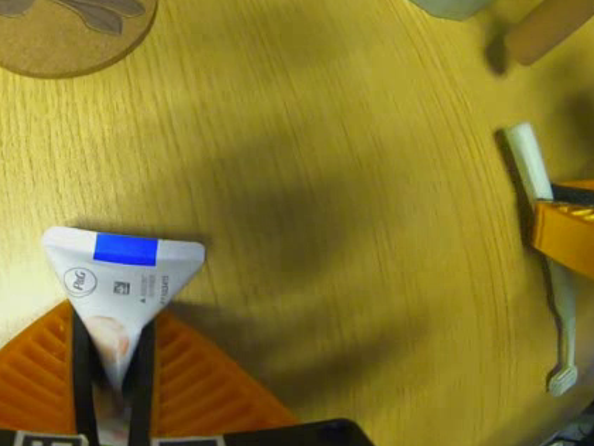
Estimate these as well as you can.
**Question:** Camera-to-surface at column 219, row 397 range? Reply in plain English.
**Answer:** Looks like 10.8 cm.

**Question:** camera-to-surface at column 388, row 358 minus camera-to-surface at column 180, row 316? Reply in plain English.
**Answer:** Looks like 3.3 cm.

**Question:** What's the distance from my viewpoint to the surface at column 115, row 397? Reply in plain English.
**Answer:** I'd estimate 12.4 cm.

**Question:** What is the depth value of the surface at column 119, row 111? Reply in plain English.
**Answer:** About 15.5 cm.

